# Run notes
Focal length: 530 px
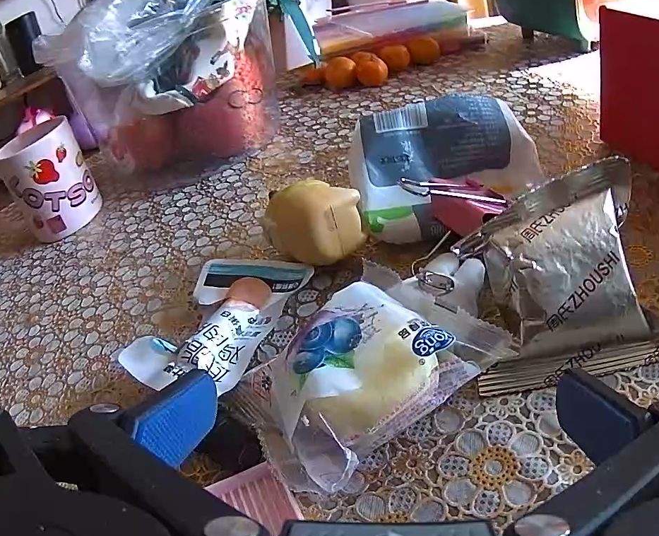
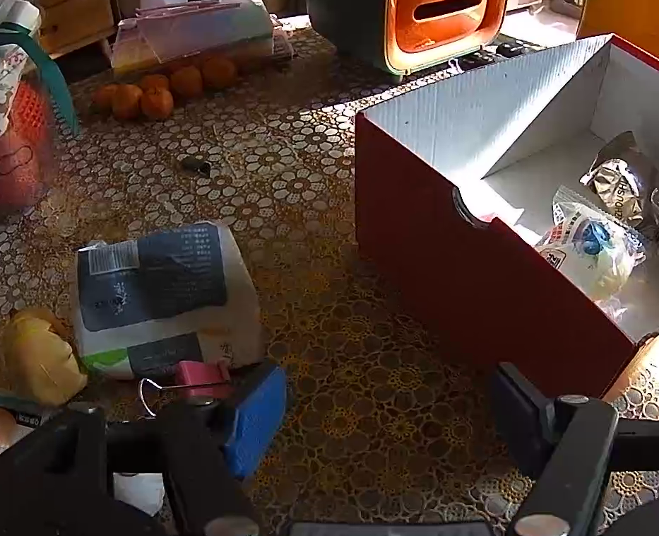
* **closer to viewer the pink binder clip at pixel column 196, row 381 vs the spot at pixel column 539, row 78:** The pink binder clip at pixel column 196, row 381.
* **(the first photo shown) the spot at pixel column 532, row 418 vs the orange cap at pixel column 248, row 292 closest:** The spot at pixel column 532, row 418.
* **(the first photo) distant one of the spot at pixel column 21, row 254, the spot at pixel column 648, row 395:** The spot at pixel column 21, row 254.
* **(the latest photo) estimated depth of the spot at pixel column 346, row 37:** 524 mm.
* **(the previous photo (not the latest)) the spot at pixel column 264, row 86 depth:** 507 mm.
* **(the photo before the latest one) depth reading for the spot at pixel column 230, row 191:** 442 mm.
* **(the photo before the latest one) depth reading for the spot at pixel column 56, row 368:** 315 mm.
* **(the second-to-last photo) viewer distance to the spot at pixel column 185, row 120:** 453 mm.
